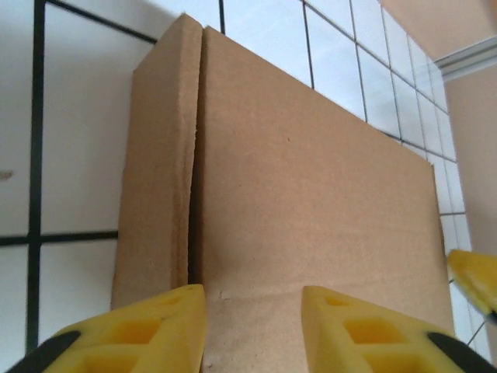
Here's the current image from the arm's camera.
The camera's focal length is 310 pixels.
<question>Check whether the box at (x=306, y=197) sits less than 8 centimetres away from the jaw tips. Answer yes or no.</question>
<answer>Yes</answer>
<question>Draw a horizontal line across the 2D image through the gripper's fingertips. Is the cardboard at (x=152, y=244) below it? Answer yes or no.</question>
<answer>No</answer>
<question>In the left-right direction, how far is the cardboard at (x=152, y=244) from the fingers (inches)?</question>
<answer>Left by 1.4 inches</answer>
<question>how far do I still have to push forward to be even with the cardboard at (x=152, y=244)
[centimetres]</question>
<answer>Approx. 1.9 centimetres</answer>
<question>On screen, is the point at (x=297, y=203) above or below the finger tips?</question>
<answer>Above</answer>
